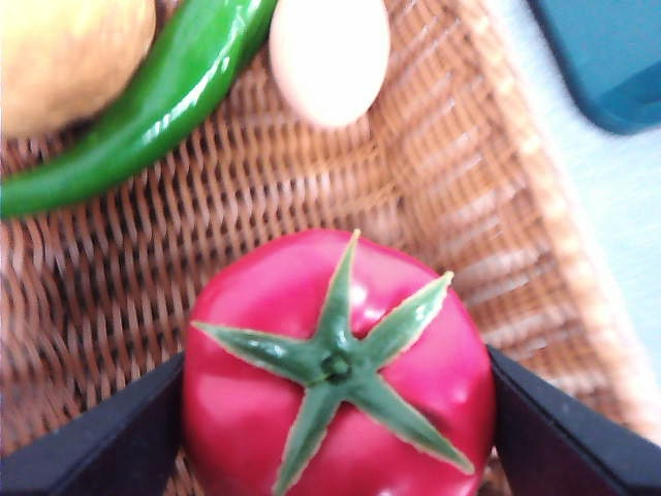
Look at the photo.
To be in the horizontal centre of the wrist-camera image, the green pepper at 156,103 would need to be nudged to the right.
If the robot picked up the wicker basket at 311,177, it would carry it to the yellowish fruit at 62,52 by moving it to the left in the frame.
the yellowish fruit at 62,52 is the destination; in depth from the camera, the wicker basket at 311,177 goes closer
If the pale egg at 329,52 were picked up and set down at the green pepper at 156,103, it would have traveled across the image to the left.
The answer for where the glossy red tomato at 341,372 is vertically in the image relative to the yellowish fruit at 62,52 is down.
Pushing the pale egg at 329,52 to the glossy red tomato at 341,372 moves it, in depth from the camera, closer
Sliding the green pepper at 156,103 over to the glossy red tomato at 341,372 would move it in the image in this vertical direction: down.
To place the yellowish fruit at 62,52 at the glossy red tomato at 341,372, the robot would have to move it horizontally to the right in the image.
